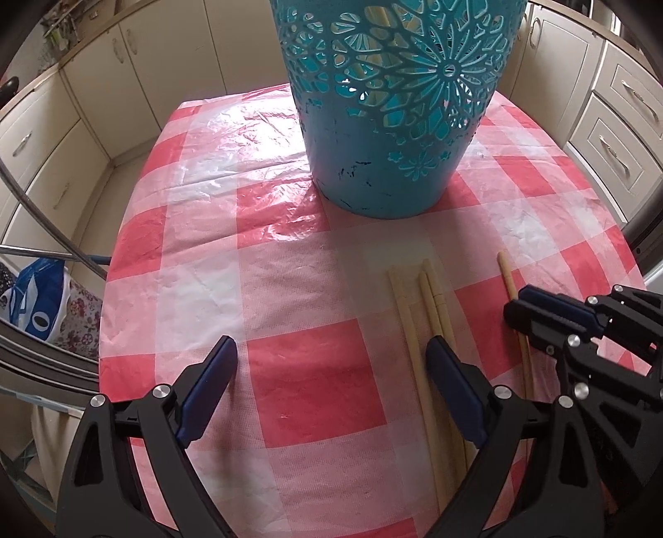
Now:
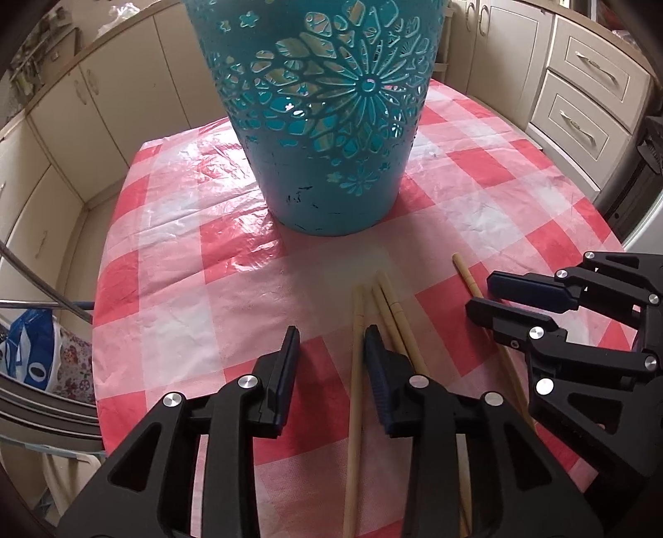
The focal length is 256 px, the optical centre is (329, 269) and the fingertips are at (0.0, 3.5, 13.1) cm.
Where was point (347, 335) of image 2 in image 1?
[383, 321]
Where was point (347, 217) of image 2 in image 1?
[397, 201]
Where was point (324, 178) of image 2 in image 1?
[385, 156]
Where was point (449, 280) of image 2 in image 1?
[489, 281]
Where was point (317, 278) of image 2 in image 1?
[358, 258]
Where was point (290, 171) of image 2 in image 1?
[350, 143]
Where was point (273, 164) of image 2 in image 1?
[333, 133]
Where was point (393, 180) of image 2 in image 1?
[446, 172]
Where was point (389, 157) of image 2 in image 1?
[451, 147]
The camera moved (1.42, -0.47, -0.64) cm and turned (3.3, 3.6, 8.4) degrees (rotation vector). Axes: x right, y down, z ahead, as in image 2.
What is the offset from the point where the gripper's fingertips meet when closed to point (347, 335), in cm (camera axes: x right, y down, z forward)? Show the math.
Match in image 1: (383, 321)
Lens distortion: small
Corrected for the turn = (383, 321) rotated by (-3.3, -3.6, -8.4) degrees = (375, 328)
Shift in x = 375 - 347 = 28 px
Pixels from centre = 375 - 329 = 46 px
Depth = (focal length · move right - pixels from centre · move ahead) / shift = (256 · 1.42 - 46 · (-0.64)) / 28 = (363.52 - (-29.44)) / 28 = 392.96 / 28 = 14.0 cm
Right of the camera = (x - centre x) · depth / focal length = (347 - 329) · 14.0 / 256 = 1.0 cm
Down from the camera = (y - centre y) · depth / focal length = (335 - 269) · 14.0 / 256 = 3.6 cm
Offset = (right, down, depth) - fingertips = (1.0, 3.6, 14.0) - (0.0, 3.5, 13.1) = (1.0, 0.1, 0.9) cm
Between the fingers? maybe
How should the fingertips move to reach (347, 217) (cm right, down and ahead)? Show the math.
Match in image 1: (397, 201)
Lens distortion: too large to triangulate
Depth by eye ≈ 15.2 cm
Right of the camera = (x - centre x) · depth / focal length = (347 - 329) · 15.2 / 256 = 1.1 cm
Down from the camera = (y - centre y) · depth / focal length = (217 - 269) · 15.2 / 256 = -3.1 cm
Offset = (right, down, depth) - fingertips = (1.1, -3.1, 15.2) - (0.0, 3.5, 13.1) = (1.1, -6.6, 2.1) cm
Between the fingers? no
